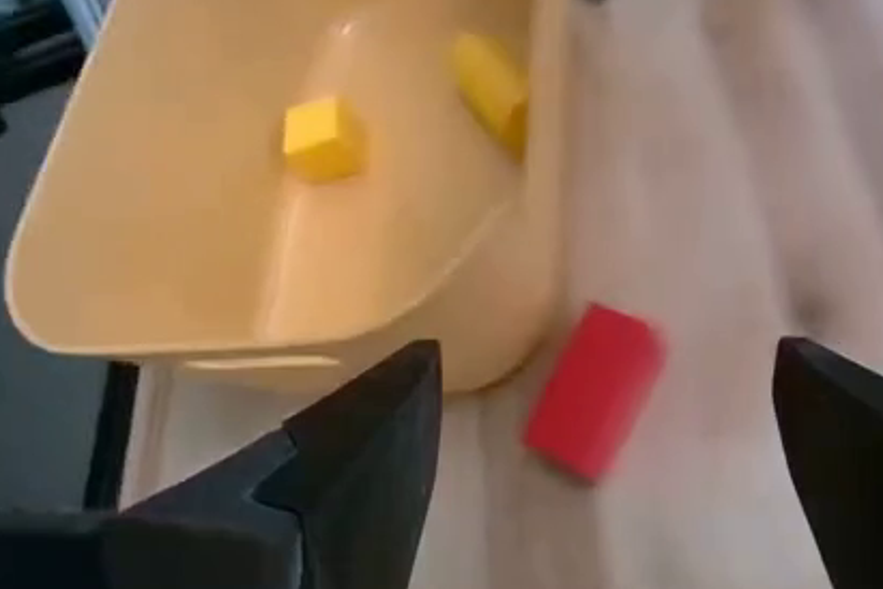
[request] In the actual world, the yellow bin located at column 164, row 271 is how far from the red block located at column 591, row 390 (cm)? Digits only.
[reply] 20.2
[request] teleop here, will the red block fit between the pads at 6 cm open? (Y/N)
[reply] Y.
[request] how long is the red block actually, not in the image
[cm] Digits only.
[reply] 6.1
